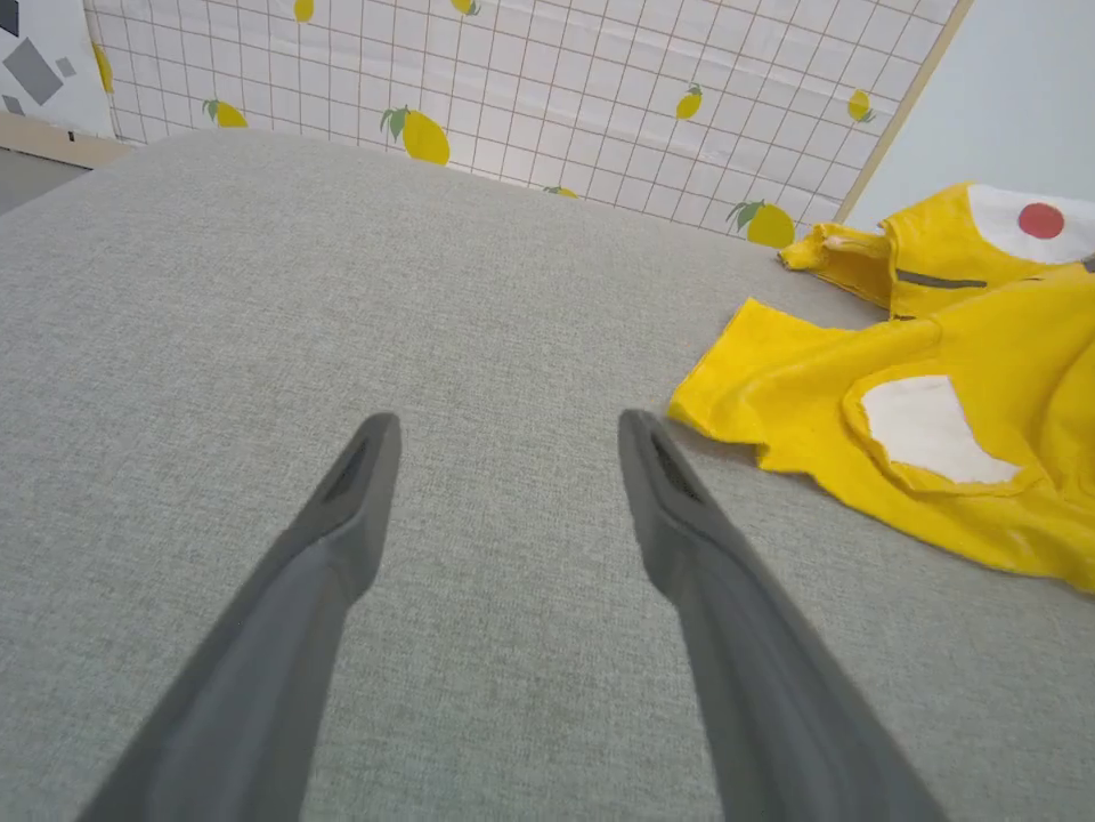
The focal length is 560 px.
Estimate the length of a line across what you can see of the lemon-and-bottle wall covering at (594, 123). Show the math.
Actual size ≈ 124.3 cm
Edges: (114, 123), (889, 123)
Size in pixels = 889 − 114 = 775 px
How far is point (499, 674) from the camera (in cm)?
15.5
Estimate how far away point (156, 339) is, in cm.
22.4
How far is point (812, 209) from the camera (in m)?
0.86
